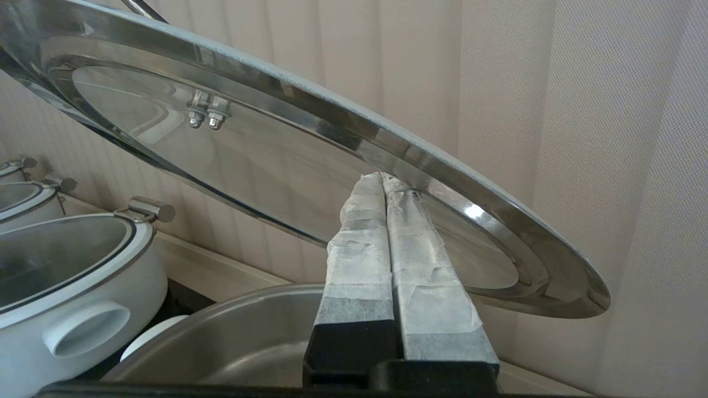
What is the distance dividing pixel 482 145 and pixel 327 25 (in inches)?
7.91

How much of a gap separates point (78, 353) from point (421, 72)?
1.631ft

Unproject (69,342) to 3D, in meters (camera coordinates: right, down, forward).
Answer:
(-0.335, 0.168, 0.411)

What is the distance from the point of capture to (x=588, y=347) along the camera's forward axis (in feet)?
1.07

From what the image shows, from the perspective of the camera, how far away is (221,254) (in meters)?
0.64

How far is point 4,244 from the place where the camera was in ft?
1.85

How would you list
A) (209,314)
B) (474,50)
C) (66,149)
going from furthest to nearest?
(66,149), (209,314), (474,50)

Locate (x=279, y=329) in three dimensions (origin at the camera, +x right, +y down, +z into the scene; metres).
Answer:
(-0.085, 0.145, 0.395)

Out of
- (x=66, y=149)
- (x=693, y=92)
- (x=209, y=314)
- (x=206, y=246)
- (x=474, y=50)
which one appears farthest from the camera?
(x=66, y=149)

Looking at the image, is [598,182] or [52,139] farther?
[52,139]

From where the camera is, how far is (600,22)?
0.806 ft

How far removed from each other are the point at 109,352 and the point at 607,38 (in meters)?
0.62

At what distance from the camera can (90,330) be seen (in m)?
0.43

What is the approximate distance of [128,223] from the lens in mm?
577

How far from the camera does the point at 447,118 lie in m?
0.33

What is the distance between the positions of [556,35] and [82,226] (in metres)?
0.73

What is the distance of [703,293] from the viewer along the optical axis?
0.865 ft

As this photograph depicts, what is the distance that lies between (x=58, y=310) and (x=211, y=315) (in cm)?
19.7

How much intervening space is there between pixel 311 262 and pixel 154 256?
0.25m

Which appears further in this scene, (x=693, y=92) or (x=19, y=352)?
(x=19, y=352)

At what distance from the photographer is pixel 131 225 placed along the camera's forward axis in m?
0.57

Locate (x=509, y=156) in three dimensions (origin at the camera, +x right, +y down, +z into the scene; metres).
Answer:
(0.136, -0.038, 0.309)

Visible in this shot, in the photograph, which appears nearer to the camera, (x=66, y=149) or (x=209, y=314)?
(x=209, y=314)
